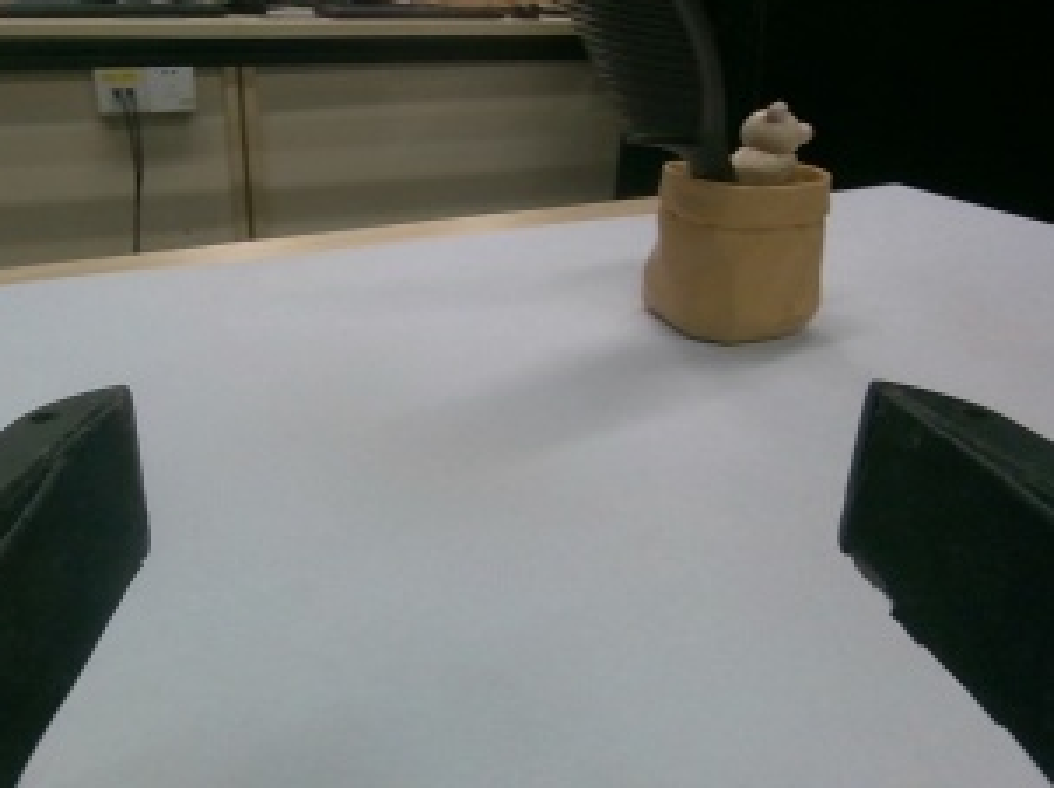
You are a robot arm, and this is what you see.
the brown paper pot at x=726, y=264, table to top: 72 mm
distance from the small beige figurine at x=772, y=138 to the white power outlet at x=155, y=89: 1238 mm
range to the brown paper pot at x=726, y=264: 347 mm
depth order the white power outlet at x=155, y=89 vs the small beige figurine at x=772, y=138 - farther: the white power outlet
